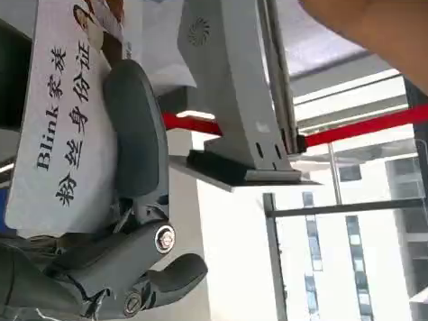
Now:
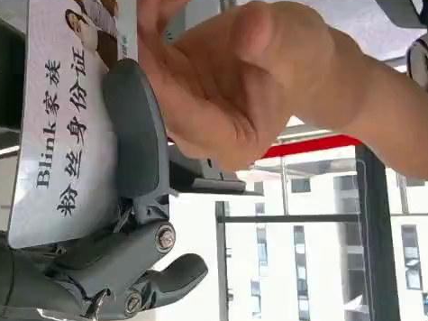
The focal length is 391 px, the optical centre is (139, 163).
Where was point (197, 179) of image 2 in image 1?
[249, 171]
